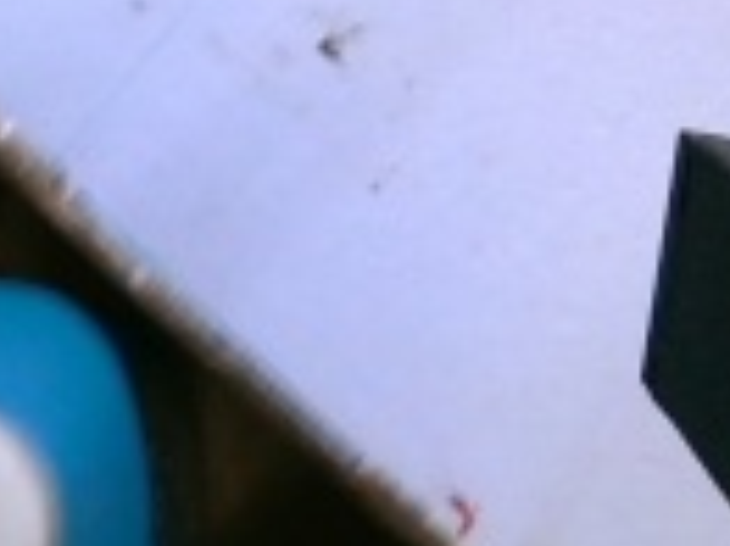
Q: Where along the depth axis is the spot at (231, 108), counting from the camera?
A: Roughly 0.348 metres from the viewpoint.
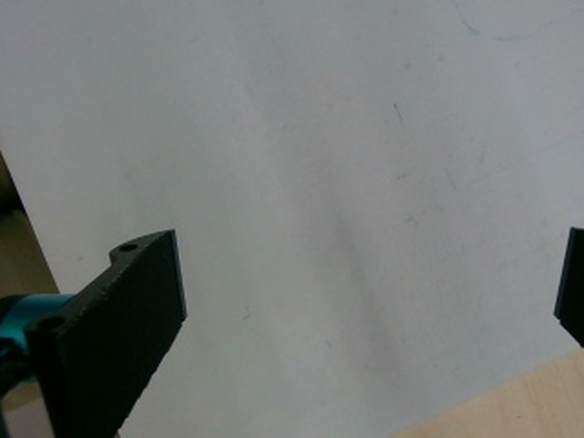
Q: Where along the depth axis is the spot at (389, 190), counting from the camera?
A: Roughly 0.247 metres from the viewpoint.
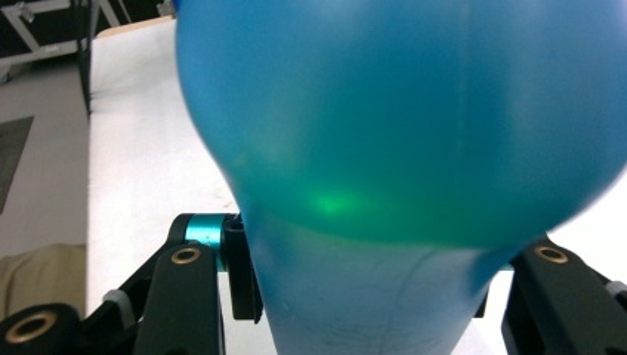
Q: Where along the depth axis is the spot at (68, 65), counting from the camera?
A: Roughly 2.066 metres from the viewpoint.
